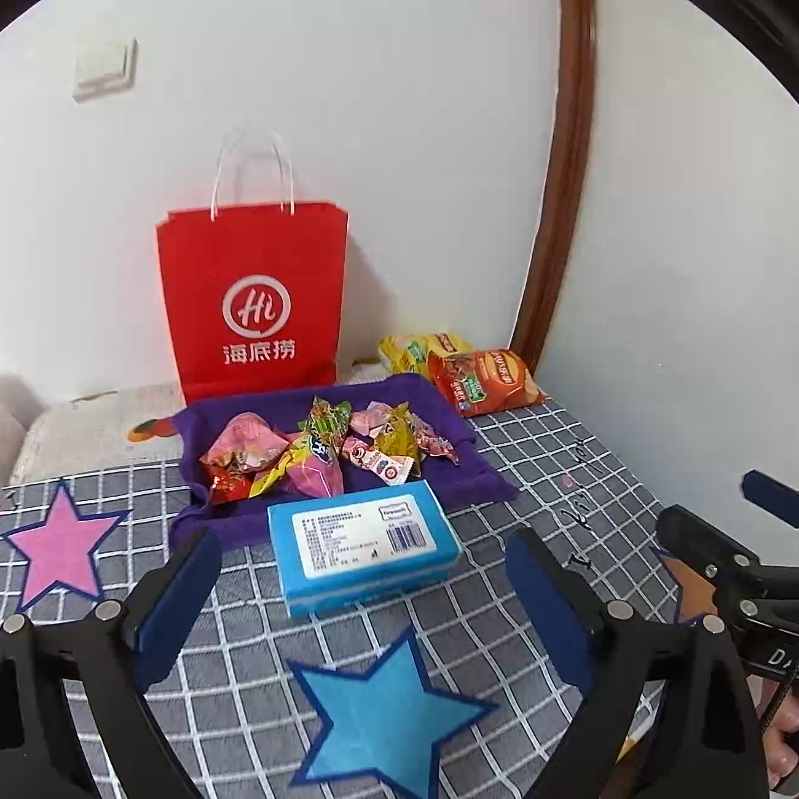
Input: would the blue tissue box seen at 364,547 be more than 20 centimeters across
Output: No.
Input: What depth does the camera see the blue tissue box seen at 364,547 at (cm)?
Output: 30.4 centimeters or so.
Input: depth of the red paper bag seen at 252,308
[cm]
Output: 43.6 centimeters.
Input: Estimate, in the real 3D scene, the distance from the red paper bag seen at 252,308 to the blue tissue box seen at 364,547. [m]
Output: approx 0.312 meters
